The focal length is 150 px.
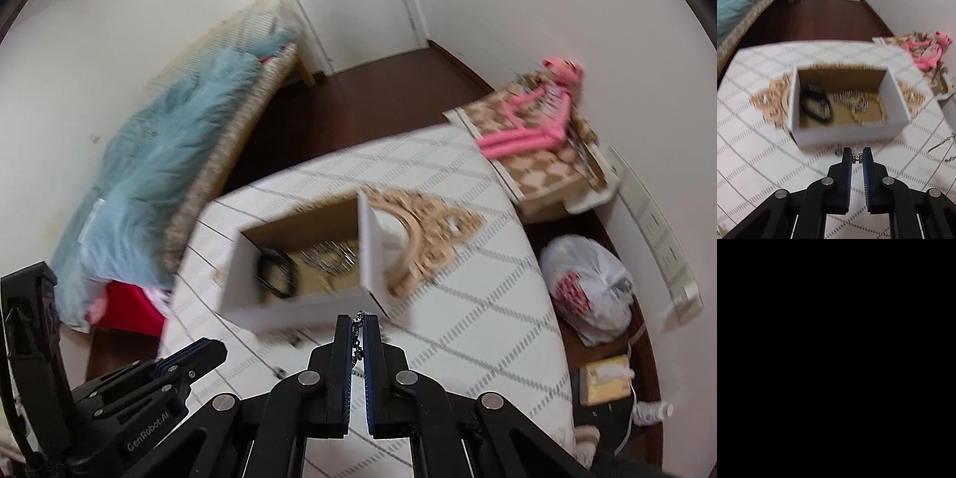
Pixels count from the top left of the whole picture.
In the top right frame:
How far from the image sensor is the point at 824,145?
0.835 ft

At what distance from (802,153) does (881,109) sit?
174 millimetres

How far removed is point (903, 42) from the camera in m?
0.783

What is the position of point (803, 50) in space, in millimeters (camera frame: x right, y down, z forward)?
(-93, -187, 376)

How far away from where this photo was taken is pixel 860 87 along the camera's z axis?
0.301m

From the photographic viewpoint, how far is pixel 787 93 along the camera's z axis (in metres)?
0.302

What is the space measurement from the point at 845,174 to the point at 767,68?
0.343 m

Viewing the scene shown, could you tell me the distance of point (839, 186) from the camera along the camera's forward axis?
79mm

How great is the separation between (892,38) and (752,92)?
87.6cm

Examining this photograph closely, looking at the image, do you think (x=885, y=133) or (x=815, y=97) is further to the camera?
(x=815, y=97)

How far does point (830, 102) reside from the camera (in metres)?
0.281

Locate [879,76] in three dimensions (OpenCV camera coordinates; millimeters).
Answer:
(85, -84, 282)

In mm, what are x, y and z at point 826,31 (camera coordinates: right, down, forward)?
(-118, -799, 1208)

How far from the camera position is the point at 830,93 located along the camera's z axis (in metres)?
0.304

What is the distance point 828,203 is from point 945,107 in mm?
907

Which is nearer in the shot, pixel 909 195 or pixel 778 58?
pixel 909 195

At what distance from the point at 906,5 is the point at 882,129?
4.037ft

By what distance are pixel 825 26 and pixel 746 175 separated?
4.720 feet

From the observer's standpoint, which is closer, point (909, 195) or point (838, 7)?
point (909, 195)

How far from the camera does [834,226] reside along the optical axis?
0.625ft

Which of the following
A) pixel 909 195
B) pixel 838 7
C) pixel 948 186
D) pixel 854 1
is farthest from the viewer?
pixel 854 1

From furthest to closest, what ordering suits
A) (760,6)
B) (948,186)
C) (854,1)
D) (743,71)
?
(854,1) > (760,6) > (743,71) > (948,186)

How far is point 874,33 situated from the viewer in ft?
4.187
